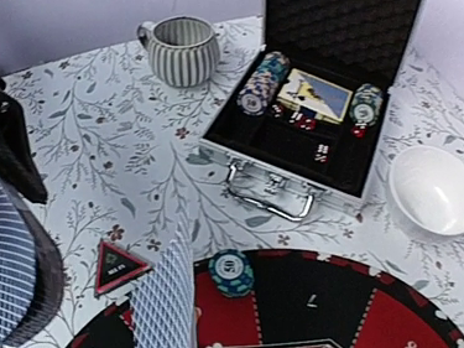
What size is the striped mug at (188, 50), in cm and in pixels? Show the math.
Real span ≈ 9.8 cm
Edges: (148, 57), (219, 46)
Apparent span = sqrt((219 - 148)^2 + (57 - 46)^2) = 72 px
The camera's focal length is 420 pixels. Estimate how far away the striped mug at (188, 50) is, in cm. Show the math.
Depth = focal length * real span / apparent span = 420 * 9.8 / 72 = 57.2 cm
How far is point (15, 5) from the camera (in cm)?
62.2
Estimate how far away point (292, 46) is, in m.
0.578
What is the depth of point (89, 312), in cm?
40.6
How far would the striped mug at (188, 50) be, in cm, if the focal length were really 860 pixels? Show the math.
Depth = focal length * real span / apparent span = 860 * 9.8 / 72 = 117.1 cm
